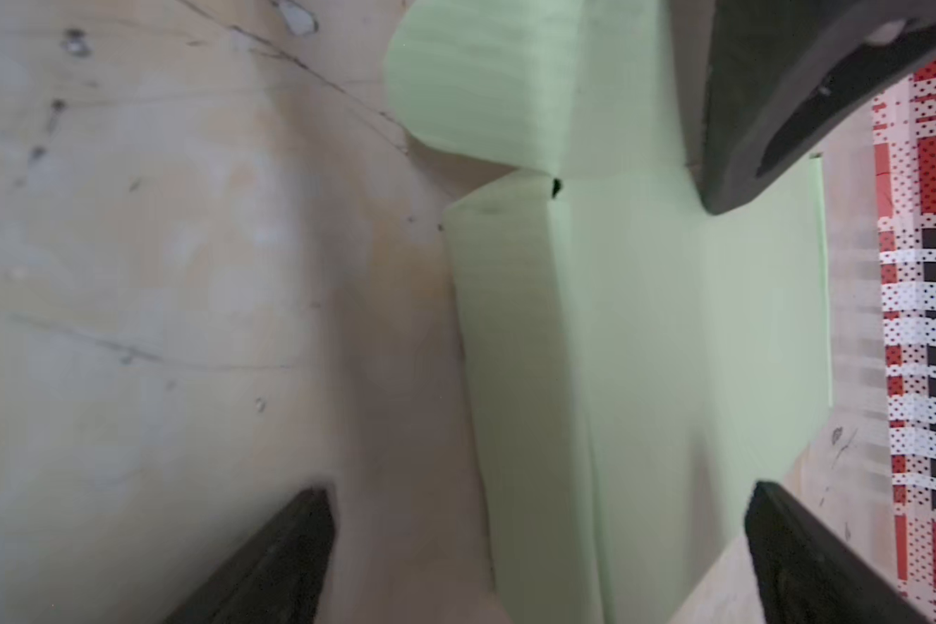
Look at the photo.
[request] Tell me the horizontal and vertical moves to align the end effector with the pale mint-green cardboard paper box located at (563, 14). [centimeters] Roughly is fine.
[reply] right by 1 / up by 8
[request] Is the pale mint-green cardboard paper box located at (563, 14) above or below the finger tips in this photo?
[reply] above
